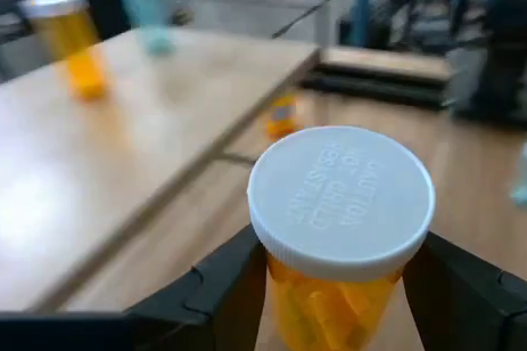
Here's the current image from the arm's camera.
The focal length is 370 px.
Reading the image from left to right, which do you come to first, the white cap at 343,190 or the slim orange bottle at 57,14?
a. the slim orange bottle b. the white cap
a
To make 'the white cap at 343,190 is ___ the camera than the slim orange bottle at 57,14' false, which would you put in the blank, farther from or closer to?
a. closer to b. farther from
b
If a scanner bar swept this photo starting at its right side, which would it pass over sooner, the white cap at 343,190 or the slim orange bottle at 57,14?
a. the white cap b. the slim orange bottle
a
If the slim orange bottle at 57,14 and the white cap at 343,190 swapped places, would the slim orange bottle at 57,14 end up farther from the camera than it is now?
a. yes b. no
b
